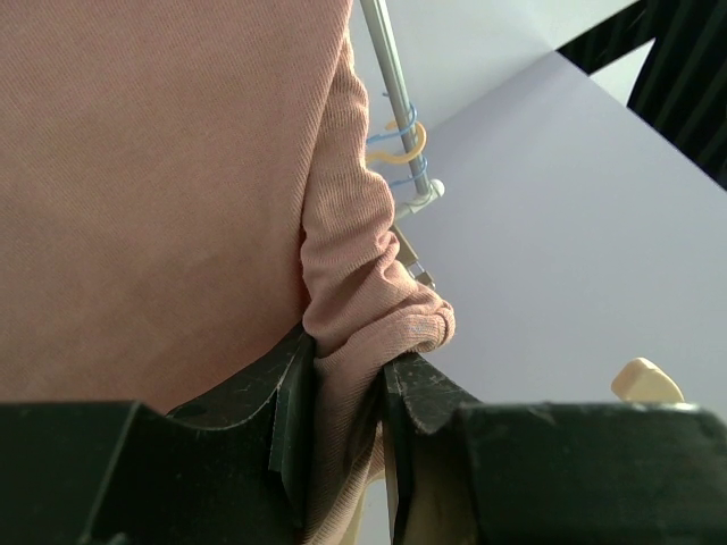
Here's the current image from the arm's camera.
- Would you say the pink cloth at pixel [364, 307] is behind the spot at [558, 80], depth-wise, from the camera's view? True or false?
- false
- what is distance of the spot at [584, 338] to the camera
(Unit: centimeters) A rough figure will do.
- Close to 73 cm.
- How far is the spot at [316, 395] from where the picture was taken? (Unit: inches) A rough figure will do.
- I'd say 5 in.
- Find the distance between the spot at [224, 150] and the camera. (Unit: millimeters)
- That's 119 mm.
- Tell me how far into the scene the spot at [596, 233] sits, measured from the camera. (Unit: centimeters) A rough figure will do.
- Depth: 77 cm.
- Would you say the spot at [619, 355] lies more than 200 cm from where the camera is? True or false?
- false
